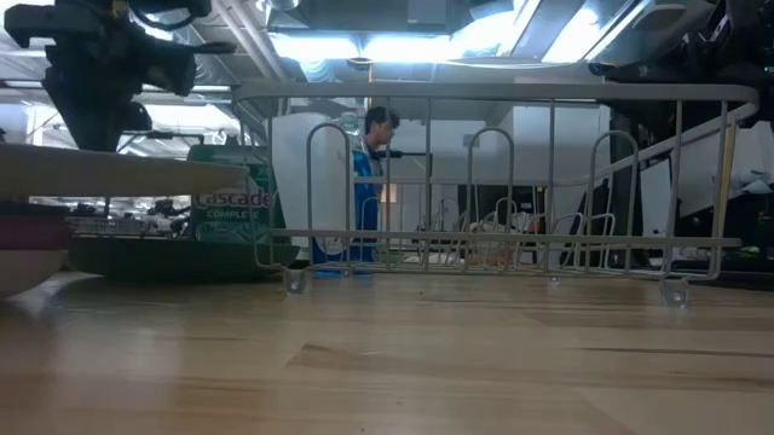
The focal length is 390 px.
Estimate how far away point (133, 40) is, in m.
0.36
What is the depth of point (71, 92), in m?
0.34
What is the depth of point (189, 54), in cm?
38.1
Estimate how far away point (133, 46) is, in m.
0.36
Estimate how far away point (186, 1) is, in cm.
38.0
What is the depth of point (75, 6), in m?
0.29
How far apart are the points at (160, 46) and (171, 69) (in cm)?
2.4
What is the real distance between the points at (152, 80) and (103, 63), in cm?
5.8
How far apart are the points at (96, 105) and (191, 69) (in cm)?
9.2
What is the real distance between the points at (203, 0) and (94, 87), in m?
0.13
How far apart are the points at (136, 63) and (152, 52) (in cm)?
2.2
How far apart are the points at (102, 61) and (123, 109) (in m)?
0.05
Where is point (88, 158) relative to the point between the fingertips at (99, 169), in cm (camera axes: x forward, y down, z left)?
-0.7, -0.9, 0.5
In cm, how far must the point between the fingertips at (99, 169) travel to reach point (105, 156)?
1.4
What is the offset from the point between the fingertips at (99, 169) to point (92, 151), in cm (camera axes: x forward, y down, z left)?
-0.6, -1.5, 0.2
